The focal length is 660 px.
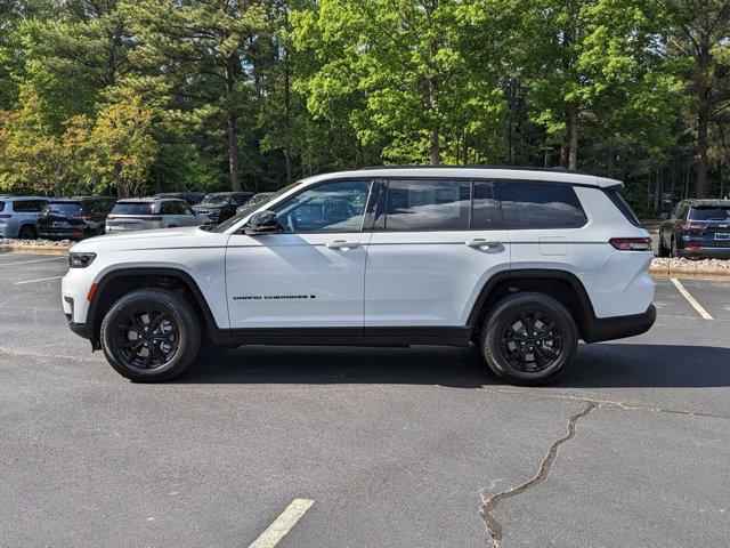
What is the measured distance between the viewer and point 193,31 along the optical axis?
3553 cm

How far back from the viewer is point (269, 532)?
319 centimetres

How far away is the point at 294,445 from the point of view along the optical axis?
4316mm

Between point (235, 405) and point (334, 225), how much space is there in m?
1.72

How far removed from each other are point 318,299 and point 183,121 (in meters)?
32.8

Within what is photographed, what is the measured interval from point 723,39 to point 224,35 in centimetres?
2771

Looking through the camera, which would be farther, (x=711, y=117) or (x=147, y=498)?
(x=711, y=117)

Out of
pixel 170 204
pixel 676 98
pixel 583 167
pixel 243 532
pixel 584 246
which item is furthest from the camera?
pixel 583 167

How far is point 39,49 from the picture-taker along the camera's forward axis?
125 feet

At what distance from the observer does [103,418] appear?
4.86 metres

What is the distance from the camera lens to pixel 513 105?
49.0 m

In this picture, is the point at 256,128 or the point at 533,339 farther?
the point at 256,128

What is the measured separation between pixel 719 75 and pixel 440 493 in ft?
132

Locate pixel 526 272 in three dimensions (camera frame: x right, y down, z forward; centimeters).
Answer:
(137, -1, 559)

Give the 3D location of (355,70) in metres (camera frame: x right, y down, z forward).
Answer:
(-0.36, -7.62, 24.59)

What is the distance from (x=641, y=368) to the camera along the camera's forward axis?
636 cm

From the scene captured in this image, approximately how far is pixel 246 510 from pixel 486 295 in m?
2.93

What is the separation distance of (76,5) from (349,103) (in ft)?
74.1

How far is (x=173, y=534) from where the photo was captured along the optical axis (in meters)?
3.18

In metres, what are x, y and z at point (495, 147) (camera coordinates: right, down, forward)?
(8.44, -8.14, 42.44)

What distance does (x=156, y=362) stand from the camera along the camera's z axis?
5.77 m

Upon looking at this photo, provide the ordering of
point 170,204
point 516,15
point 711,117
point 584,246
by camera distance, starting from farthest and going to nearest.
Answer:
point 711,117
point 516,15
point 170,204
point 584,246

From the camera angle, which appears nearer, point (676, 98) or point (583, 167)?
point (676, 98)
